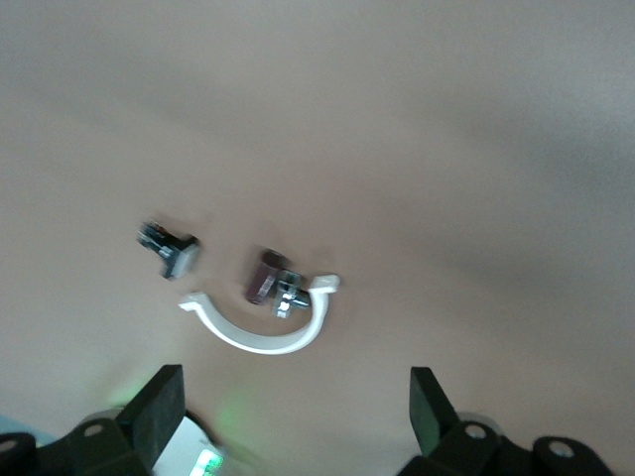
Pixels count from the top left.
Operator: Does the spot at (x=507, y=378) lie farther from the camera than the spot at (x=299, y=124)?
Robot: yes
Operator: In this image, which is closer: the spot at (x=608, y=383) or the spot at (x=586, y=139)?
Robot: Should be the spot at (x=586, y=139).
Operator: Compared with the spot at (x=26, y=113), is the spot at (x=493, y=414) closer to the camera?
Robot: no
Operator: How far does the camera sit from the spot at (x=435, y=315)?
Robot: 434mm, roughly.
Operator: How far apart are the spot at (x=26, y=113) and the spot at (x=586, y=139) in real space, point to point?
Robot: Roughly 545mm in a straight line.
